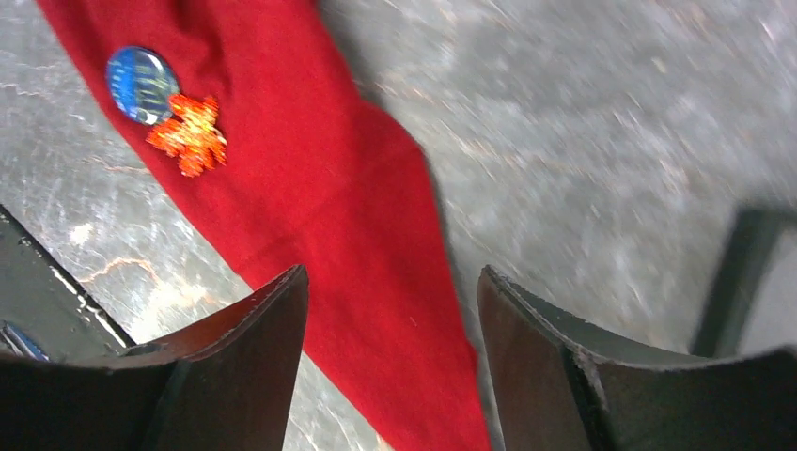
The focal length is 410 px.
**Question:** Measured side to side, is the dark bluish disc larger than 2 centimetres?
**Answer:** yes

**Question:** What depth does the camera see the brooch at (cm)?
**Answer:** 23.2 centimetres

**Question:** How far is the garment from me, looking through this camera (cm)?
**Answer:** 20.4 centimetres

